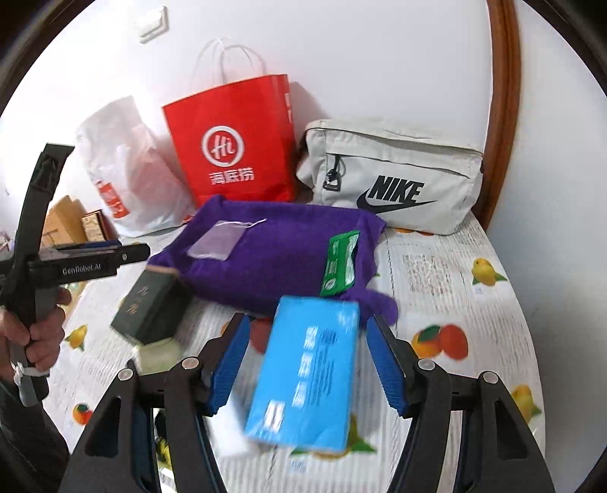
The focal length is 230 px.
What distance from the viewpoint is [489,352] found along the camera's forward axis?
0.736 feet

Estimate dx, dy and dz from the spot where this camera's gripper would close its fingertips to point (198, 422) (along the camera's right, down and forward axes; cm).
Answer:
(-3.3, 1.2, -7.9)

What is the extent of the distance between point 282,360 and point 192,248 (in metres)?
0.298

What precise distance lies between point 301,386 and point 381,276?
0.690 ft

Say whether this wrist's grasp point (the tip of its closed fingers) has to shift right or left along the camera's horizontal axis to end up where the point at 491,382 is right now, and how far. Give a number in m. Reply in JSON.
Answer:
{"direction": "right", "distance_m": 0.066}

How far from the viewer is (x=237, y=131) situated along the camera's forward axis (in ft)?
1.186

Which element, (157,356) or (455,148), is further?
(455,148)

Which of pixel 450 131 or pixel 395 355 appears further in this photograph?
pixel 450 131

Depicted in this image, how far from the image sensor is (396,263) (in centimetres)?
35.4

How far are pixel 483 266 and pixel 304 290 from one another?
0.316 m

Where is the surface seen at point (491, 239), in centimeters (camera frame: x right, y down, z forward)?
(51.2, -5.3, 50.8)

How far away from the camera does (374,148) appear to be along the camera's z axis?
34.8 cm

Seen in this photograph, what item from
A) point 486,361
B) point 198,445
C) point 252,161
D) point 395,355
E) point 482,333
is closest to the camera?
point 198,445

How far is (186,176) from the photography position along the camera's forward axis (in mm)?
438

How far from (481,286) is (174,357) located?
17.36 inches

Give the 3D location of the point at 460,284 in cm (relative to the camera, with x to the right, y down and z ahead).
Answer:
(23.8, 4.1, 31.0)

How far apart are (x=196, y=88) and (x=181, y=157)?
7.22 inches

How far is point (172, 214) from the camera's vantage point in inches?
18.05

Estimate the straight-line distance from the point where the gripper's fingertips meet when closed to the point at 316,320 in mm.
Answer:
105

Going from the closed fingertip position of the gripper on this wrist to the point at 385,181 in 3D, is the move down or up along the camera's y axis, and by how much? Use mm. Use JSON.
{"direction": "up", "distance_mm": 164}

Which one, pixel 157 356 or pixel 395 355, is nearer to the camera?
pixel 395 355

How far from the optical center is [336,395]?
176 millimetres

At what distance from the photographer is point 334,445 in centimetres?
14.6

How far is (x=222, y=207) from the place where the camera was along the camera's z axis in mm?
461

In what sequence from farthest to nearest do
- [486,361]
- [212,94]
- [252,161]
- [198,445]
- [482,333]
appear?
[252,161] > [212,94] > [482,333] > [486,361] > [198,445]

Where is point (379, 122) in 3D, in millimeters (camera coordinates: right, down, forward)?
(130, -249, 364)

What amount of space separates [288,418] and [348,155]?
377 mm
